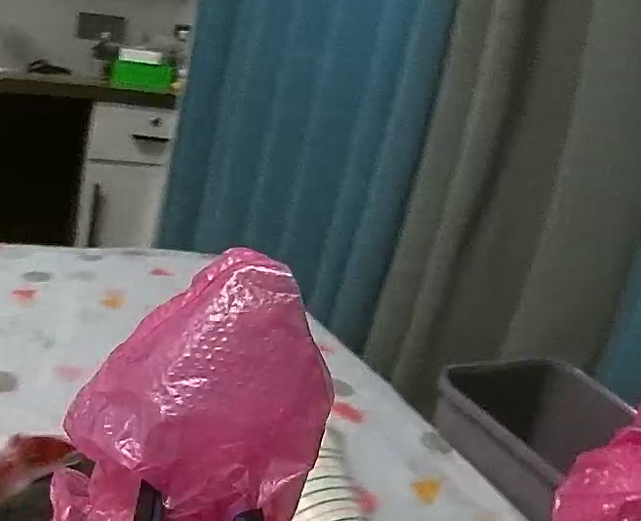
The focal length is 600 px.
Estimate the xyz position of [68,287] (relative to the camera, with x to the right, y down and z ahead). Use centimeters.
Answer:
(-24.9, 2.3, 55.8)

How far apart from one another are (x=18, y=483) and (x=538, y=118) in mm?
609

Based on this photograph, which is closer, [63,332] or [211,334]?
[211,334]

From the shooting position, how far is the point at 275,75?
3.466 ft

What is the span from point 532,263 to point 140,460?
0.59m

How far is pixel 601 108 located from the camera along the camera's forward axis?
1.825 ft

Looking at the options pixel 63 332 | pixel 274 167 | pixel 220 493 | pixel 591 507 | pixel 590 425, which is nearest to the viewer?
pixel 220 493

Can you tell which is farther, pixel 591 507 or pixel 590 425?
pixel 590 425

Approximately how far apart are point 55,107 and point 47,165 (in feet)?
0.51

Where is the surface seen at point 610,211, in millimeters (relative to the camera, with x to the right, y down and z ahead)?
(307, -60, 576)

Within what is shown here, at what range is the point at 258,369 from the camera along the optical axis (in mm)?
110

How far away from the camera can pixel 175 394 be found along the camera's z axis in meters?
0.10

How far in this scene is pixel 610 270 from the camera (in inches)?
23.21

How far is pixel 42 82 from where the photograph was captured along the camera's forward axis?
1.27 meters

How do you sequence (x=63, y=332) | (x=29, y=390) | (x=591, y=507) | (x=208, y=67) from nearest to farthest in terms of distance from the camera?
(x=591, y=507)
(x=29, y=390)
(x=63, y=332)
(x=208, y=67)

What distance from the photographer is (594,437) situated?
57.1cm

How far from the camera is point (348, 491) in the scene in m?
0.28

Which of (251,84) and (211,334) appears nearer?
(211,334)

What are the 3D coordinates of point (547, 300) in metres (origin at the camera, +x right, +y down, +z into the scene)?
(0.248, 0.036, 0.616)

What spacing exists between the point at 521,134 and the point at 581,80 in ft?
0.32

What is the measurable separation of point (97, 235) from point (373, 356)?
95.6 centimetres

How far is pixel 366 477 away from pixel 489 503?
98 mm

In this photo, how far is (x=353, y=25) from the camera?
85.6 cm
